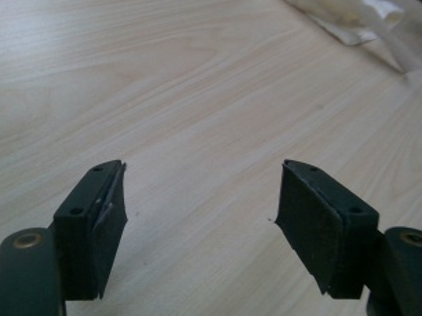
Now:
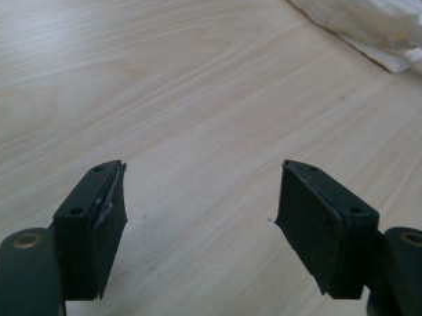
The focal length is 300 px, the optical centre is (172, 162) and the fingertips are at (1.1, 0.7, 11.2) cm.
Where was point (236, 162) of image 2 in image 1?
[224, 163]
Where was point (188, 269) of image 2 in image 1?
[182, 265]
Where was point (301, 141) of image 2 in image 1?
[283, 145]
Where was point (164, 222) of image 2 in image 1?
[157, 219]
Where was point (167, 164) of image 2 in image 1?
[159, 165]
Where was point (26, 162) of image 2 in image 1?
[21, 160]
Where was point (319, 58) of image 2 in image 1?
[299, 69]
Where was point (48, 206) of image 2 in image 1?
[44, 203]
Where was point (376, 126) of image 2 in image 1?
[350, 133]
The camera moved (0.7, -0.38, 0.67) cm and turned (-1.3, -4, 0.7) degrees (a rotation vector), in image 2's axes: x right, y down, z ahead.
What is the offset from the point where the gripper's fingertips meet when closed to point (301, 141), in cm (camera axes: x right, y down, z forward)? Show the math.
In image 1: (283, 145)
Lens distortion: small
Without the rotation = (283, 145) rotated by (1.3, 4, -0.7) degrees = (307, 136)
Parallax in x = 307 - 301 = 6 px, too small to triangulate
Estimated depth: about 19.1 cm
Right of the camera = (x - centre x) * depth / focal length = (301 - 172) * 19.1 / 300 = 8.2 cm
Down from the camera = (y - centre y) * depth / focal length = (141 - 162) * 19.1 / 300 = -1.3 cm
Offset = (right, down, depth) - fingertips = (8.2, -1.3, 19.1) - (1.1, 0.7, 11.2) = (7.1, -2.0, 7.9) cm
Between the fingers? no
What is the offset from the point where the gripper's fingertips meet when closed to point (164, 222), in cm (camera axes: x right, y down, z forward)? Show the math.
In image 1: (157, 219)
Lens distortion: small
Without the rotation = (157, 219) rotated by (1.3, 4, -0.7) degrees = (179, 212)
Parallax in x = 179 - 164 = 15 px
Pixels from centre = 179 - 172 = 7 px
Depth = (focal length * move right - pixels from centre * move ahead) / parallax = (300 * 0.7 - 7 * 0.67) / 15 = (210 - 4.69) / 15 = 205.31 / 15 = 13.7 cm
Right of the camera = (x - centre x) * depth / focal length = (164 - 172) * 13.7 / 300 = -0.4 cm
Down from the camera = (y - centre y) * depth / focal length = (222 - 162) * 13.7 / 300 = 2.7 cm
Offset = (right, down, depth) - fingertips = (-0.4, 2.7, 13.7) - (1.1, 0.7, 11.2) = (-1.5, 2.0, 2.5) cm
Between the fingers? no
